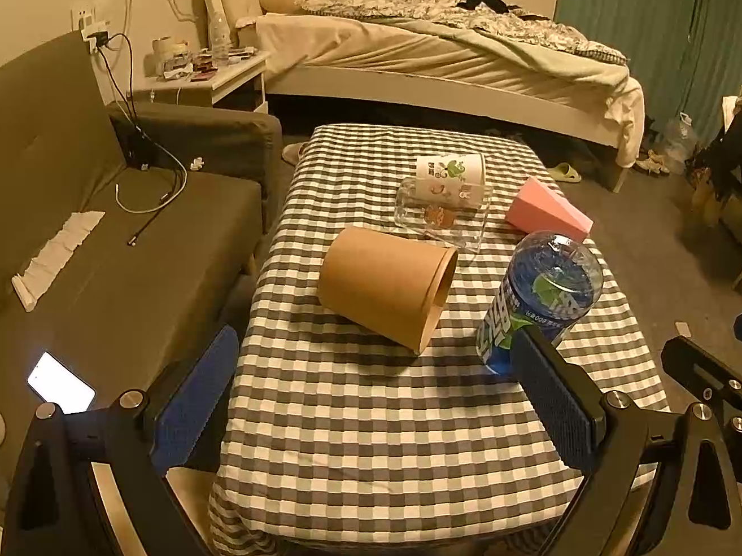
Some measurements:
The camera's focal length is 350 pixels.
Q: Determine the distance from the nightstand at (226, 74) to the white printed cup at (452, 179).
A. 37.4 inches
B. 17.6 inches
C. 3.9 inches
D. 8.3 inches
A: A. 37.4 inches
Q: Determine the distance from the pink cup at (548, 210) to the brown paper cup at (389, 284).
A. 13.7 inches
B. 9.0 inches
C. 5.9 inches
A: B. 9.0 inches
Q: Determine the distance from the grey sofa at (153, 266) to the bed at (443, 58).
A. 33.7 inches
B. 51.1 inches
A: B. 51.1 inches
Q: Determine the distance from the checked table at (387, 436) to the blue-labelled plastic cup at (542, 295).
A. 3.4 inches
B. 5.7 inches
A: B. 5.7 inches
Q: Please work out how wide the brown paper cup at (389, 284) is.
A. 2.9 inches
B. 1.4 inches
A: A. 2.9 inches
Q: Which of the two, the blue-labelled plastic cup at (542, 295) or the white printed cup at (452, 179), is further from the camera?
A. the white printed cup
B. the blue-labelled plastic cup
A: A. the white printed cup
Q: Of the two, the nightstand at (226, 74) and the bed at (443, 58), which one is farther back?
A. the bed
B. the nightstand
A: A. the bed
